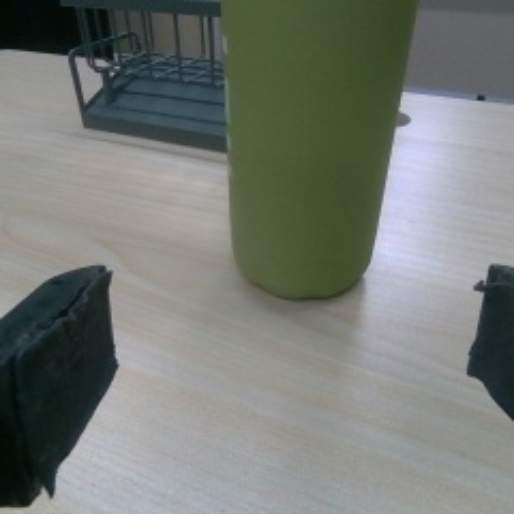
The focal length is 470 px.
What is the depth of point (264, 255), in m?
0.208
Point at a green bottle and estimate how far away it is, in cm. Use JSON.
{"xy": [315, 50], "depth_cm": 15.0}
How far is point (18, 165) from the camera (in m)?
0.342
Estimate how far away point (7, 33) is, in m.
1.054
